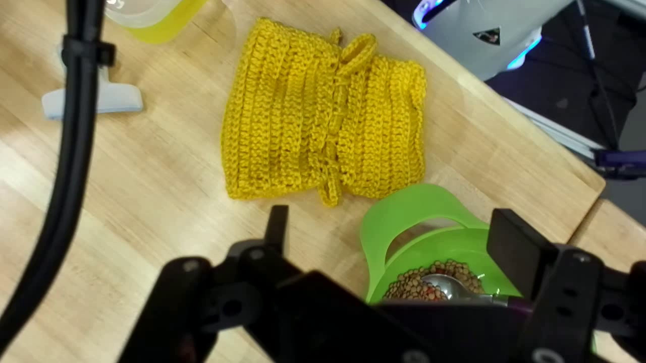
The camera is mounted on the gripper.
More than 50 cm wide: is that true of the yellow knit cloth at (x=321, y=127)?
No.
